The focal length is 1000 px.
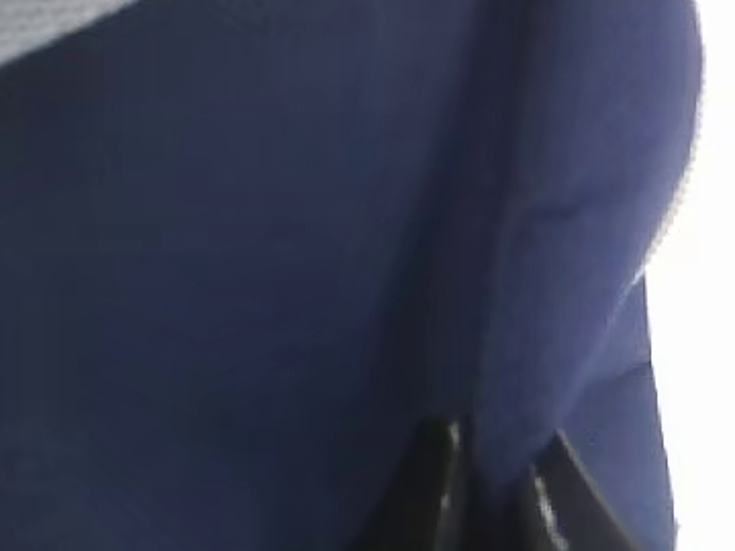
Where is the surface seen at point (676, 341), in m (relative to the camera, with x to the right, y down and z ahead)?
(0.164, 0.036, 0.523)

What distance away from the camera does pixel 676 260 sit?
0.527m

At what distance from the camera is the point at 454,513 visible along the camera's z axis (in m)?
0.097

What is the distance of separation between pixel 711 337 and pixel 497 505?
0.482 meters

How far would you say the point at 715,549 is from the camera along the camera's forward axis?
0.544 m

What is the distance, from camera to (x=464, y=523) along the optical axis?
0.099 meters

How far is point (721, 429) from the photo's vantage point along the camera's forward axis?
552 millimetres

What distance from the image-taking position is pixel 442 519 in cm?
9.3

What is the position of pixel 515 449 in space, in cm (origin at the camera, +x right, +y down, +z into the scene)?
(1.6, 1.8, 10.6)

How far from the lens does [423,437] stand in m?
0.112

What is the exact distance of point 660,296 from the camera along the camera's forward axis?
0.514 meters

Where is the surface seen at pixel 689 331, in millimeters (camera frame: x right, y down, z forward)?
(175, 31, 534)

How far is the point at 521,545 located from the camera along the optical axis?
0.092 meters
